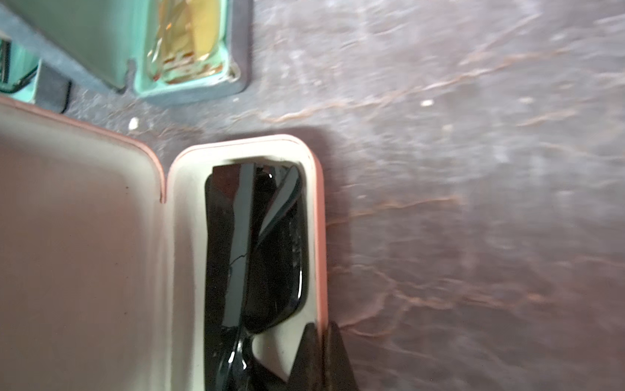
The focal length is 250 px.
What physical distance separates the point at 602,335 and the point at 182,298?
165 mm

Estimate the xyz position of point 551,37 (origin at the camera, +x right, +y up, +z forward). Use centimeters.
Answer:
(10.0, 6.1, 10.1)

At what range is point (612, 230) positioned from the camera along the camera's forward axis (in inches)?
3.43

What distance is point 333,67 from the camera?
0.13 metres

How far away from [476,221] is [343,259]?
57 mm

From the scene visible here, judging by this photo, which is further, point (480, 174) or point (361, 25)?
point (361, 25)

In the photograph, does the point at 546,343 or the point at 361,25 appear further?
the point at 361,25

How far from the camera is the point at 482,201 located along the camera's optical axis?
3.95 inches

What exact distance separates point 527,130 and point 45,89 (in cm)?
27.1

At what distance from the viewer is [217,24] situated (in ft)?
0.44

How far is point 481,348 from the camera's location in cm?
9.4

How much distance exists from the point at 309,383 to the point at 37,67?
245 millimetres

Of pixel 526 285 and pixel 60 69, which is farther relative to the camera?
pixel 60 69

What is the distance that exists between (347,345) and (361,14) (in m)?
0.15

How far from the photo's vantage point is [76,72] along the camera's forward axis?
0.382 ft

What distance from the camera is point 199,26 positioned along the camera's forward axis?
0.454 ft

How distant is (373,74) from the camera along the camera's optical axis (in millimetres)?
121

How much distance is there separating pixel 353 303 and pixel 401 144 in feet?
0.23

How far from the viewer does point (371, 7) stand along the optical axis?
12.6cm

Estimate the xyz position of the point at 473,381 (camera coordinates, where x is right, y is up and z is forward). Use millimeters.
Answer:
(62, -66, 93)

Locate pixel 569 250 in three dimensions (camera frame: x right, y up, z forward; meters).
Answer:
(0.096, -0.019, 0.090)
